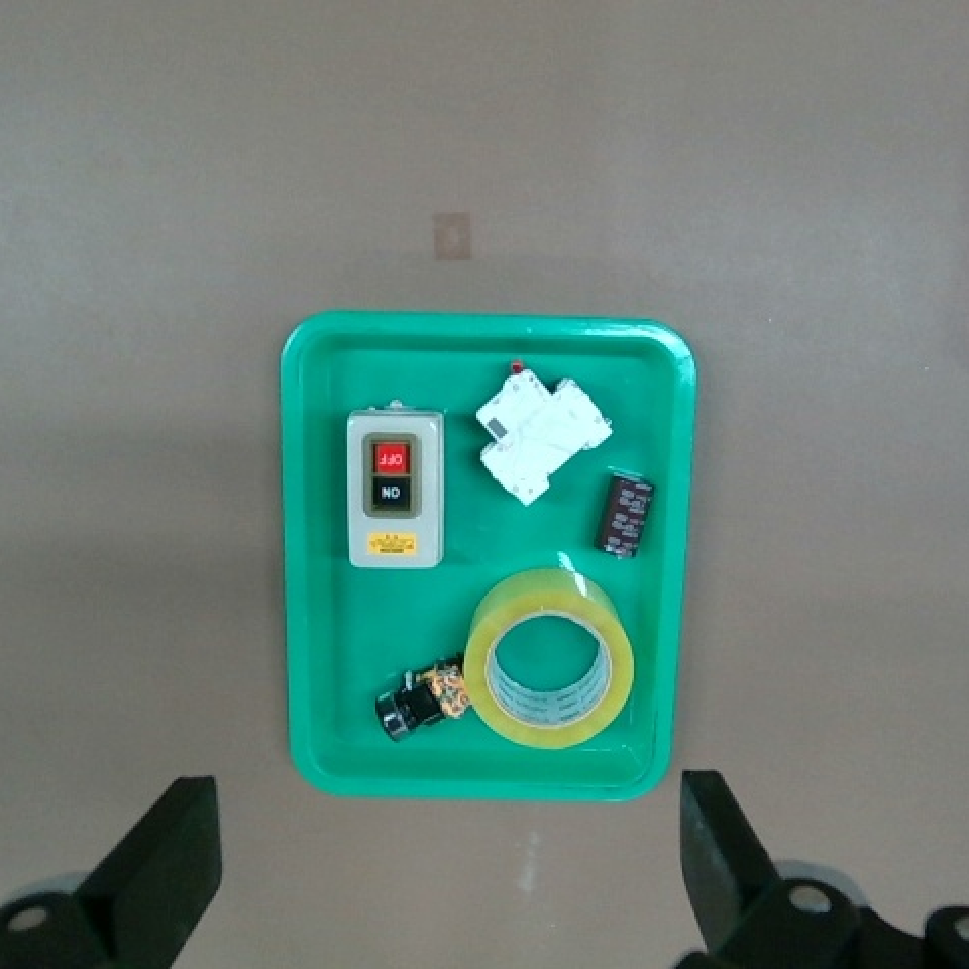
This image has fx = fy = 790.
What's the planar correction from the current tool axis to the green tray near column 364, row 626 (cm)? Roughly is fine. left by 9cm / down by 7cm
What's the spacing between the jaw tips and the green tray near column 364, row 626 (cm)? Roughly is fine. 40cm
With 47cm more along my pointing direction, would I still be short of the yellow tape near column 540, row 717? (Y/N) N
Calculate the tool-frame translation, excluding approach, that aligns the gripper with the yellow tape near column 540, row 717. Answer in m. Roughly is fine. right by 0.03m / down by 0.12m
